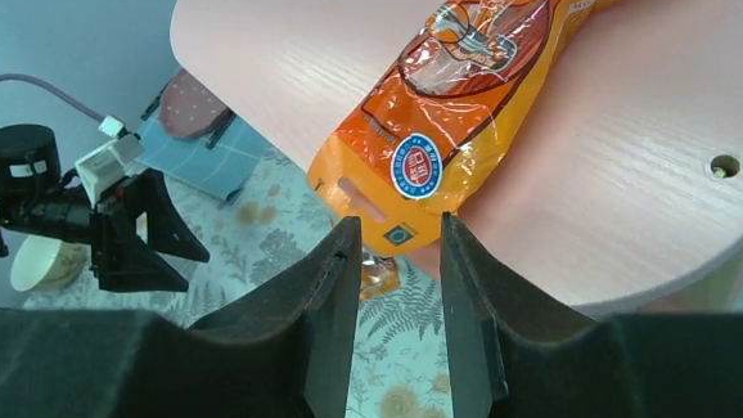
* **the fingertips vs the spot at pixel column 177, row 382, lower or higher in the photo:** higher
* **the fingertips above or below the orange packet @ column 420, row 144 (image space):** below
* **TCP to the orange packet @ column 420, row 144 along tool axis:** 5 centimeters
